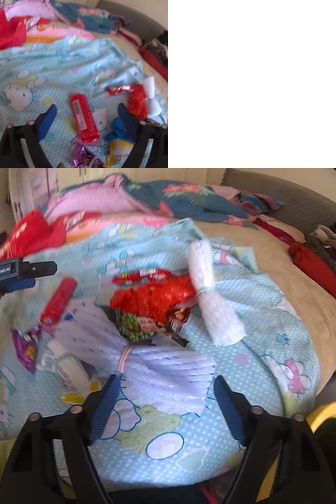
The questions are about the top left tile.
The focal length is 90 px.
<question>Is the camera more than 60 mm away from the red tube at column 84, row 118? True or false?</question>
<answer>true</answer>
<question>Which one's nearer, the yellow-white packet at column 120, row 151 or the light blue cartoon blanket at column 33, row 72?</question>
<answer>the yellow-white packet</answer>
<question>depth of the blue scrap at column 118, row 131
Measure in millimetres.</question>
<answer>138 mm</answer>
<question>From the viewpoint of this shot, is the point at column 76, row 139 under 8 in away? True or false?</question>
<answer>true</answer>
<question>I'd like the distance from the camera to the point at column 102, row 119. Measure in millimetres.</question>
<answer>174 mm</answer>
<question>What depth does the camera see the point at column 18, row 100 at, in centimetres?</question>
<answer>13.8 cm</answer>
